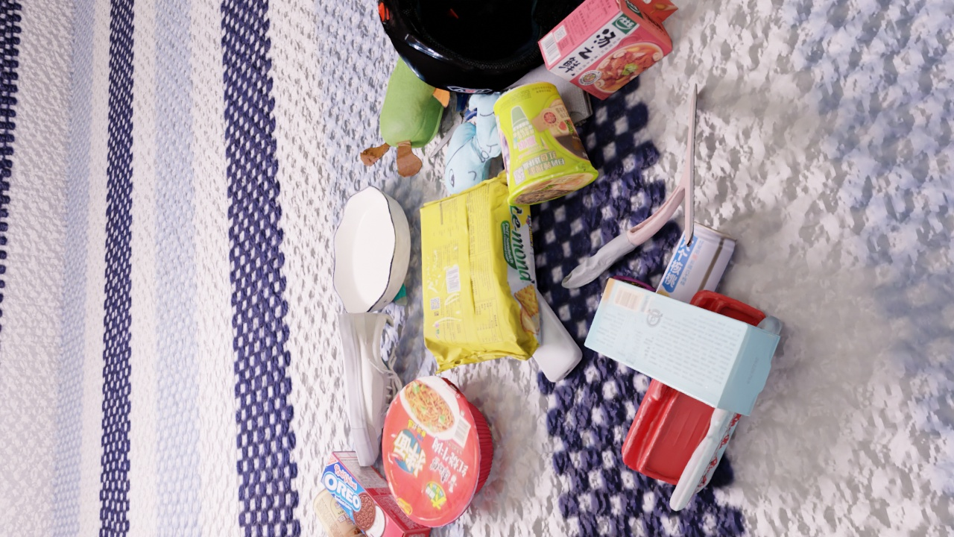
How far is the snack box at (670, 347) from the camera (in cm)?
63.1
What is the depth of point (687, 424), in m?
0.60
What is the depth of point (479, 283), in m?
0.85
